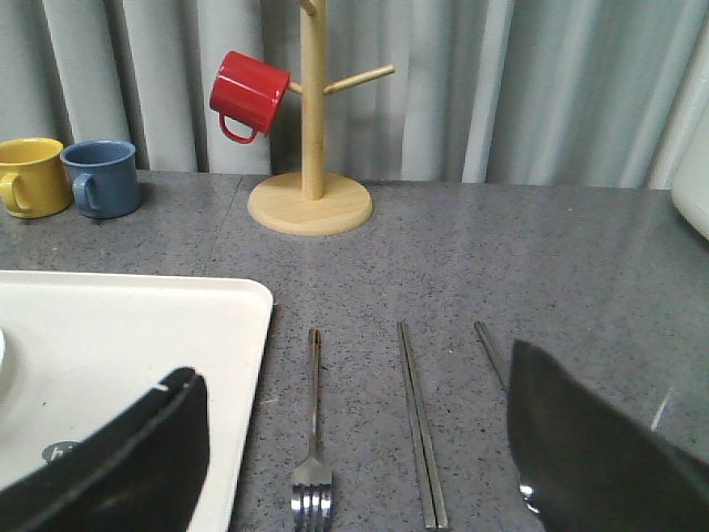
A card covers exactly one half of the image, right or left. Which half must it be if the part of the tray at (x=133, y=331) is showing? right
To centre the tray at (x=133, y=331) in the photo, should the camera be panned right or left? left
